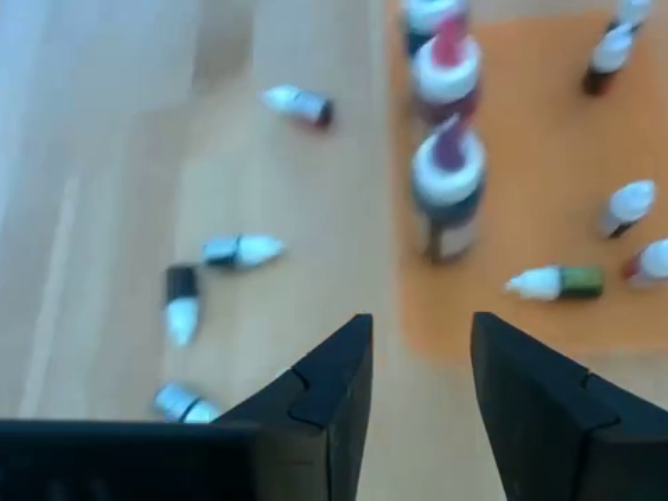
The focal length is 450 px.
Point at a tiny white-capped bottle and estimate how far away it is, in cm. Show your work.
Position in the image: (632, 201)
Edge pixels: (613, 194), (639, 220)
Size in the image = sqrt((639 - 613)^2 + (220 - 194)^2) = 37 px
Real size ≈ 1.8 cm
Distance = focal length * real size / size in the image = 450 * 1.8 / 37 = 21.9 cm
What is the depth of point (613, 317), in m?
0.25
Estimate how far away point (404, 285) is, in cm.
27.3
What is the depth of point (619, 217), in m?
0.24
